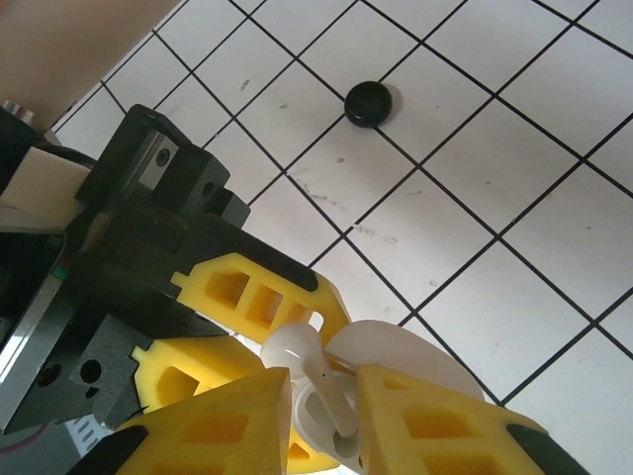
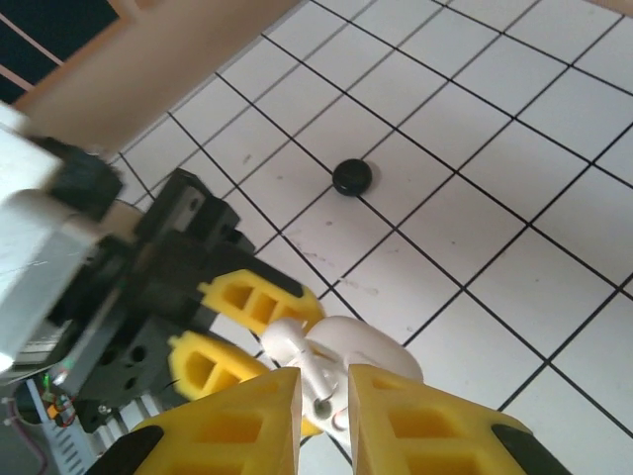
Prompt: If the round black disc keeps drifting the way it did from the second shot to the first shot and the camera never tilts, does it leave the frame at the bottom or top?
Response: Top.

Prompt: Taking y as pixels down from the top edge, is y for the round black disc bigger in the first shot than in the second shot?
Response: No.

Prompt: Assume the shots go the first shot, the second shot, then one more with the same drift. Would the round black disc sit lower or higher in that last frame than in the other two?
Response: Lower.

